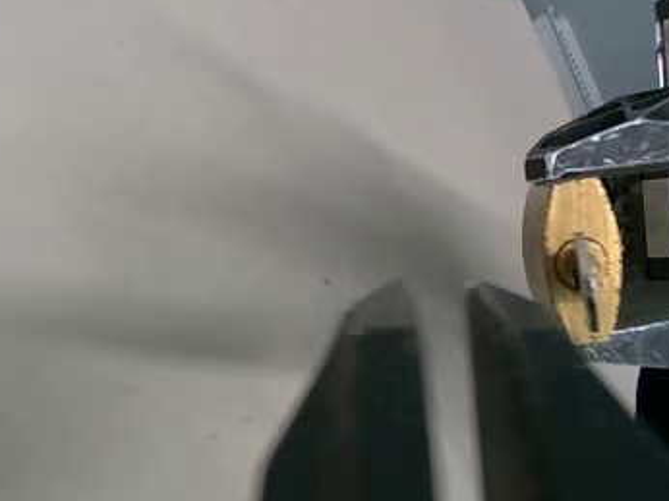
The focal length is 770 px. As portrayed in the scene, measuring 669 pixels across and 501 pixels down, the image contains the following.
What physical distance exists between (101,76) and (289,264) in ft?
0.243

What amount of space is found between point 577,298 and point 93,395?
3.78 inches

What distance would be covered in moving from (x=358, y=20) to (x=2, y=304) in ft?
0.755

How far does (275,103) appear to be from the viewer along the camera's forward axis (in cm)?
25.1

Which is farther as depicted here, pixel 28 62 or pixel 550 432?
pixel 28 62

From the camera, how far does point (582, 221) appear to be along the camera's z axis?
0.138 meters

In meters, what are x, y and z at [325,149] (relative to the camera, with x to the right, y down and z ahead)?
(-0.003, -0.035, 0.268)

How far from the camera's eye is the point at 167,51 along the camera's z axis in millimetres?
213

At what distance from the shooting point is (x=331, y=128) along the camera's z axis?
0.278 m

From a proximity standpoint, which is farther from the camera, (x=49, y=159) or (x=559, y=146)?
(x=49, y=159)

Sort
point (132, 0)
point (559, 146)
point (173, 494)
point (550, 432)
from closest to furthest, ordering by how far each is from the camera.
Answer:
point (550, 432) → point (559, 146) → point (173, 494) → point (132, 0)

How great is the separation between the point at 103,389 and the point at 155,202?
0.166 ft

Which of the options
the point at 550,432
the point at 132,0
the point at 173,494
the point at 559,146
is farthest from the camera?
the point at 132,0

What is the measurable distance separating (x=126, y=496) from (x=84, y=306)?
1.55 inches

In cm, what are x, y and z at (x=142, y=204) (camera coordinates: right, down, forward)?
(-4.6, -1.1, 18.4)

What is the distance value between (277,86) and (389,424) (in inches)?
7.91

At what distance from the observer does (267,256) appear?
0.218m

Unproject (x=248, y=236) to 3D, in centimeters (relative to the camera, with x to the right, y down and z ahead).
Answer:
(-2.4, -0.4, 21.4)

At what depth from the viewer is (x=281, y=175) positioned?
23.8 centimetres

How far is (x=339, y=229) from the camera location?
0.256 meters

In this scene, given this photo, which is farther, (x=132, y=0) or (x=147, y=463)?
(x=132, y=0)

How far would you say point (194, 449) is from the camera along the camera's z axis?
172mm

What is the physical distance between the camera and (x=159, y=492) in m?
0.160
